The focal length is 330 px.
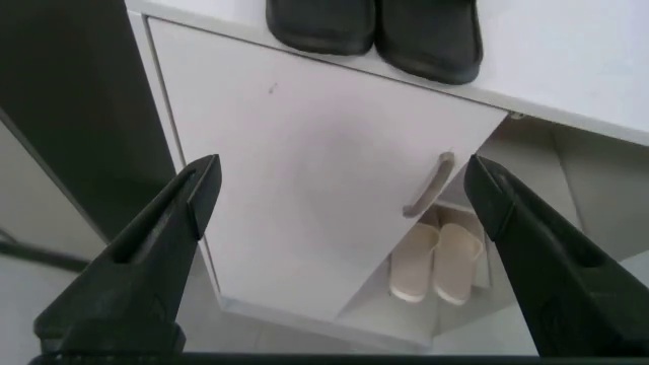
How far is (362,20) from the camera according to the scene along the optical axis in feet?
0.824

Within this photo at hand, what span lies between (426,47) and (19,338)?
3.422ft

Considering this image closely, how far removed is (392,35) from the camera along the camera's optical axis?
0.251m

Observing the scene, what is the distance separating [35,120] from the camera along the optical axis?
44.5cm

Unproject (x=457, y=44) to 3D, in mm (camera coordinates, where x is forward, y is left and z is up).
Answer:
(253, -104, 105)

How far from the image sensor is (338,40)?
246 millimetres

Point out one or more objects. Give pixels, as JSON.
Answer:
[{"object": "door handle", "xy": [431, 188]}]

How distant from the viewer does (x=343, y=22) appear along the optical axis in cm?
24.8

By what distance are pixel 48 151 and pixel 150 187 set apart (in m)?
0.301

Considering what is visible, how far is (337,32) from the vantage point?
245 millimetres

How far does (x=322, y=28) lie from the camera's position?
244mm

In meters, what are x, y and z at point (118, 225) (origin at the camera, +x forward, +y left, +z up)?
(0.680, 0.419, -0.091)

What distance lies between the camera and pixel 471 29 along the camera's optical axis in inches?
10.33

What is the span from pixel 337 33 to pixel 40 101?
44.0cm
